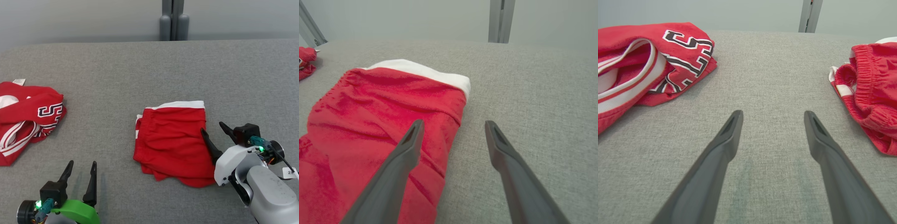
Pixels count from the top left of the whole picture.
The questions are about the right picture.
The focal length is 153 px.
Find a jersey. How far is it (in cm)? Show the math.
Pixel: (632, 68)
Edges: (608, 27), (648, 106)
Span in pixels = sqrt((648 - 608)**2 + (106 - 27)**2) = 89 px
True span ~ 9.5 cm
Depth = focal length * true span / span in pixels = 153 * 9.5 / 89 = 16.3 cm
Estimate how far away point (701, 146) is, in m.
0.148
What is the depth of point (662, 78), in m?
0.168
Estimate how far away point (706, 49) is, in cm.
19.5
